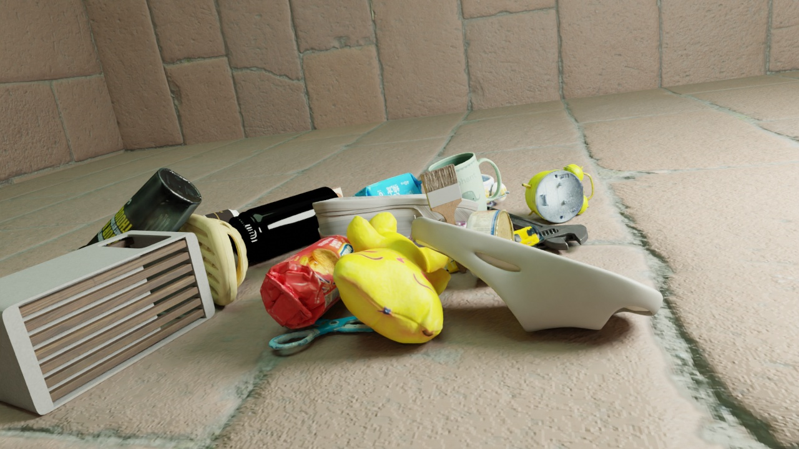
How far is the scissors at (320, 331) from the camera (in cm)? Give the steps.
Edges: (268, 346), (367, 325)
Physical size across the view ~ 11.4 cm
Size in pixels = sqrt((367 - 268)**2 + (346 - 325)**2) = 101 px
Focal length ~ 570 px
Distance = focal length * physical size / size in pixels = 570 * 11.4 / 101 = 64.3 cm
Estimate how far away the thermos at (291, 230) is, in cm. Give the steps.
Edges: (239, 233), (342, 195)
Physical size across the view ~ 18.1 cm
Size in pixels = sqrt((342 - 239)**2 + (233 - 195)**2) = 110 px
Distance = focal length * physical size / size in pixels = 570 * 18.1 / 110 = 93.8 cm
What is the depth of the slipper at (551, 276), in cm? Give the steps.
Edges: (410, 232), (658, 311)
Physical size across the view ~ 27.0 cm
Size in pixels = sqrt((658 - 410)**2 + (311 - 232)**2) = 260 px
Distance = focal length * physical size / size in pixels = 570 * 27.0 / 260 = 59.2 cm
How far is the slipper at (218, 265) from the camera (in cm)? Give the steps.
Edges: (192, 214), (233, 301)
Physical size across the view ~ 14.1 cm
Size in pixels = sqrt((233 - 192)**2 + (301 - 214)**2) = 96 px
Distance = focal length * physical size / size in pixels = 570 * 14.1 / 96 = 83.7 cm
